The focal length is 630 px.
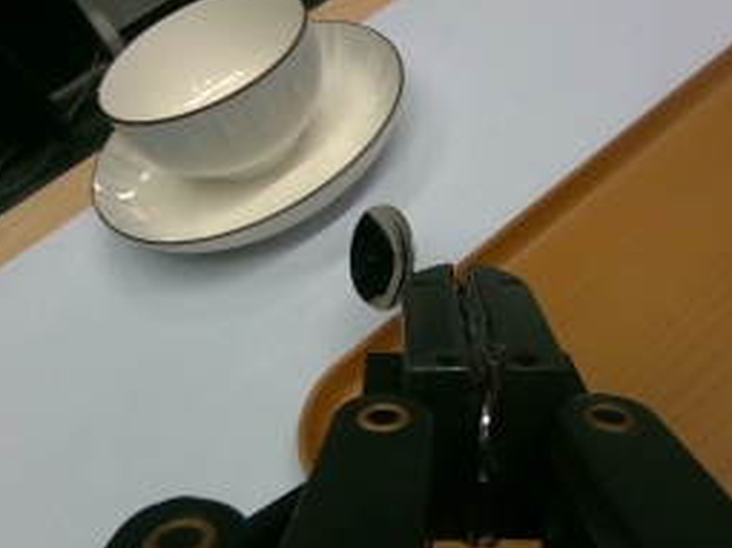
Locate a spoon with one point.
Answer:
[386, 256]

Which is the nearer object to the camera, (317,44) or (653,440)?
(653,440)

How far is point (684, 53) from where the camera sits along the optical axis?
315 millimetres

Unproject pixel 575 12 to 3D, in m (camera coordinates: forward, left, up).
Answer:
(0.368, -0.125, 0.155)

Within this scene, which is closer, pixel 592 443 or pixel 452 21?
pixel 592 443

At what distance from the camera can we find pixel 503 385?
0.260 ft

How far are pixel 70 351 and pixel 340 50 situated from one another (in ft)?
0.74

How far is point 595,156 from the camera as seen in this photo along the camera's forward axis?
0.886 ft

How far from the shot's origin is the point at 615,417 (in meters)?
0.07

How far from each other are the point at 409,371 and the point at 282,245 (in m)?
0.24

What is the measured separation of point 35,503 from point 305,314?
13.9cm

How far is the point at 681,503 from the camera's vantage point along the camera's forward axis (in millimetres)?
58

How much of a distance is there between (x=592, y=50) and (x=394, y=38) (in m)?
0.13

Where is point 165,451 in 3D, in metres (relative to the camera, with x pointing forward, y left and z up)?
(0.261, 0.083, -0.074)

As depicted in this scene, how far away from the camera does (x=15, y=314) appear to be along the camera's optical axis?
14.03 inches

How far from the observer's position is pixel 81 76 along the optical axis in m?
2.02

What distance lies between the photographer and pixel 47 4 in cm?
174.9

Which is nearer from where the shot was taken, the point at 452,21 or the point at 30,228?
the point at 452,21
